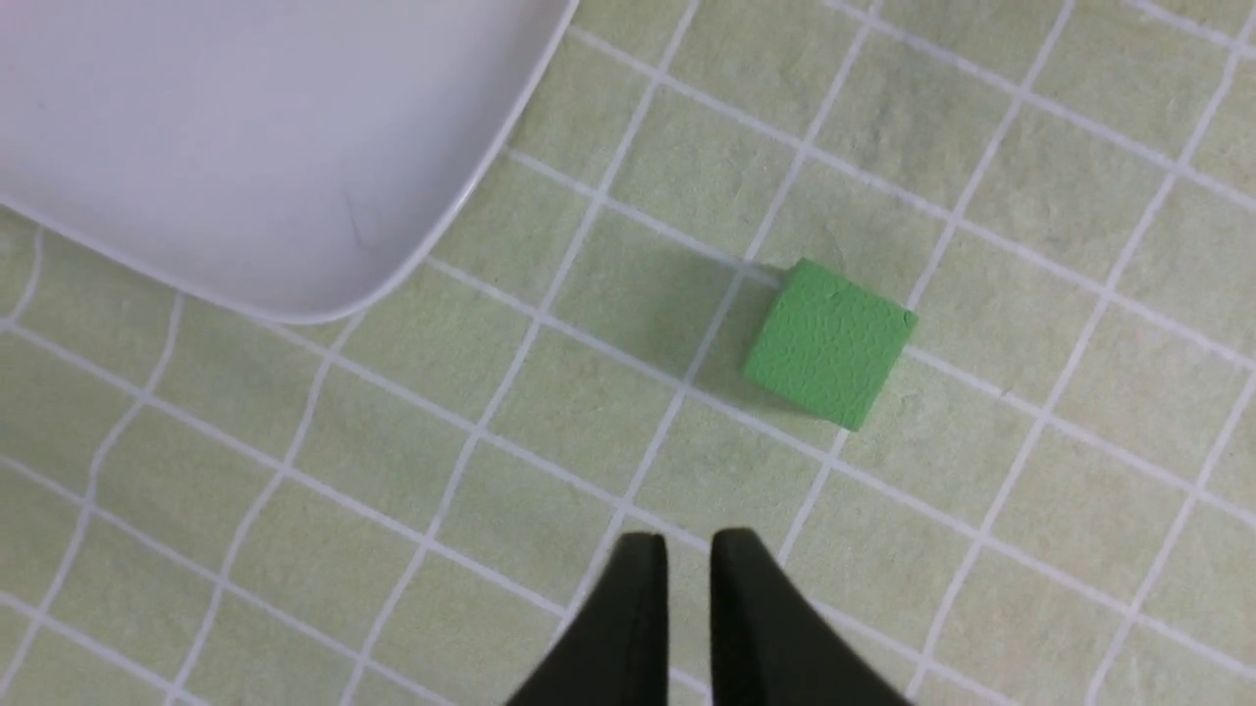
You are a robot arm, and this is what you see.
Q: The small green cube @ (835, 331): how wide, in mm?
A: 34
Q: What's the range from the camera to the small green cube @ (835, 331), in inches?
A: 9.1
